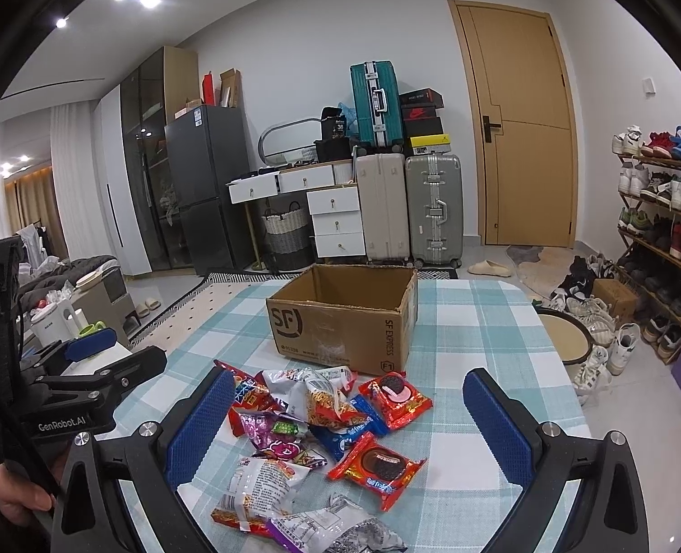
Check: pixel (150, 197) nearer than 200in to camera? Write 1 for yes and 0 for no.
1

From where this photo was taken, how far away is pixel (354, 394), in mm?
353

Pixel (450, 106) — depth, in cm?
177.6

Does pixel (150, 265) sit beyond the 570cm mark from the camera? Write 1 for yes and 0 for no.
0

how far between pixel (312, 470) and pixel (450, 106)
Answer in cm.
237.5

